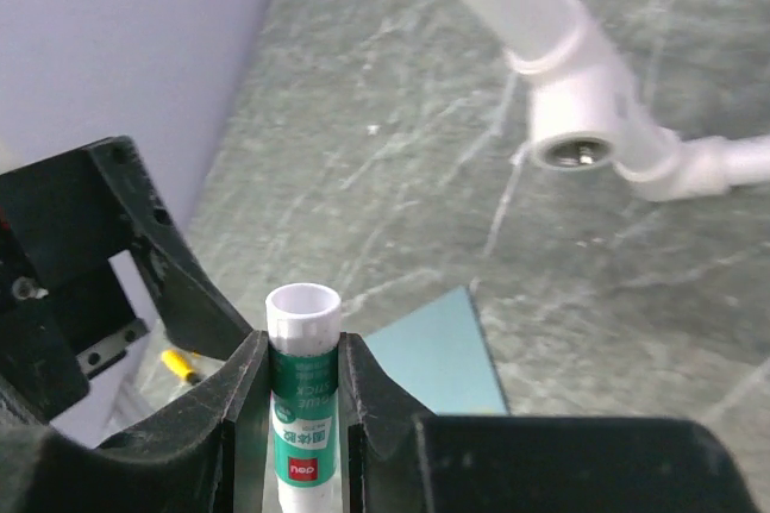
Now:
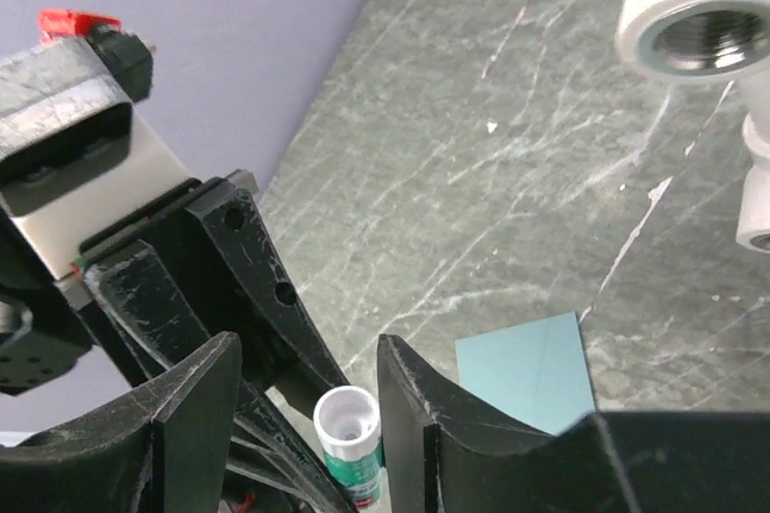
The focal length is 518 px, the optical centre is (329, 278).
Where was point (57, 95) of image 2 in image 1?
moved
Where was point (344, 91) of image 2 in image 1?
[246, 124]
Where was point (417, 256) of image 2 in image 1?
[323, 264]
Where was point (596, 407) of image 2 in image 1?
[494, 374]
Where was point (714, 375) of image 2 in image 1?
[591, 317]
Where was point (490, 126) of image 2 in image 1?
[372, 129]
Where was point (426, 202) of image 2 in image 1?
[326, 211]
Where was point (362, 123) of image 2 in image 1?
[264, 150]
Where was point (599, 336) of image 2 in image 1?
[488, 303]
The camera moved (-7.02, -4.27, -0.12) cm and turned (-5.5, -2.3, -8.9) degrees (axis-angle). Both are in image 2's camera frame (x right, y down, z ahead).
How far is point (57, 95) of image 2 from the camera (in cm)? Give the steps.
In image 1: it moved, so can't triangulate
Estimated depth ≈ 13.5 cm
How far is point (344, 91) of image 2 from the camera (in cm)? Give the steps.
In image 1: (246, 124)
Lens distortion: small
With the camera's turn undone = (246, 124) rotated by (5.5, 2.3, 8.9) degrees = (294, 59)
Disparity in x = 294 − 344 = -50 px
Pixels from centre = 294 − 329 = -35 px
Depth = (focal length × move right − pixels from centre × move ahead) / disparity = (518 × (-7.02) − (-35) × (-0.12)) / (-50) = (-3636.36 − 4.2) / (-50) = -3640.56 / (-50) = 72.8 cm
